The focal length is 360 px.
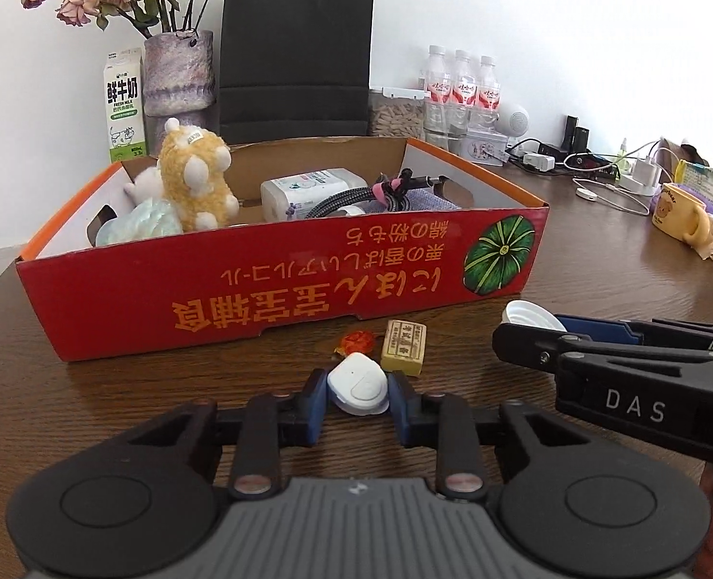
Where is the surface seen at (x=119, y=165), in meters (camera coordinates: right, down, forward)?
(-0.243, -0.126, 0.296)

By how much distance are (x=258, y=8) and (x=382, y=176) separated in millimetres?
435

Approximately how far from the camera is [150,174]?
29.1cm

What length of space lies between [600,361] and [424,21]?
29.82 inches

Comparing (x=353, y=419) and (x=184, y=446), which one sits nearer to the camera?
(x=184, y=446)

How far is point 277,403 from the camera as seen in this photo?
9.5cm

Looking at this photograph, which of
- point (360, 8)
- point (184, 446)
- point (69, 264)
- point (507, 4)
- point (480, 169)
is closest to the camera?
point (184, 446)

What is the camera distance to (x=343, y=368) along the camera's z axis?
16.0cm

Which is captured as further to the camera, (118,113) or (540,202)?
(118,113)

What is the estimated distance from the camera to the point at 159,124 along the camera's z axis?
1.703 feet

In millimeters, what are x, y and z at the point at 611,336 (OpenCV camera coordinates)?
(130, 24, 150)

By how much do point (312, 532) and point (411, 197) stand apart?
255mm

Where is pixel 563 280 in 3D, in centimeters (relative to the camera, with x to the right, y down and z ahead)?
(18.1, -0.8, 28.0)

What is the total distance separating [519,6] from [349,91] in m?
0.500

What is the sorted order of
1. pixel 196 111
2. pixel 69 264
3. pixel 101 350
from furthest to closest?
pixel 196 111
pixel 101 350
pixel 69 264

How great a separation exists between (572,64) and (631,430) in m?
0.974

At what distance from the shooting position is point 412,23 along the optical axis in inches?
23.01

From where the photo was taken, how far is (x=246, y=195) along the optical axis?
0.374 m

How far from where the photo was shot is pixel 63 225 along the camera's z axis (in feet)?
0.575

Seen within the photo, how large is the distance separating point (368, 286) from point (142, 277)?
0.122 meters

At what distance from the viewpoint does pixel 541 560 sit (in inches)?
1.43

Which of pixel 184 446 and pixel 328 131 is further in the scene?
pixel 328 131

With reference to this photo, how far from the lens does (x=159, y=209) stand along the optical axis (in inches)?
8.64
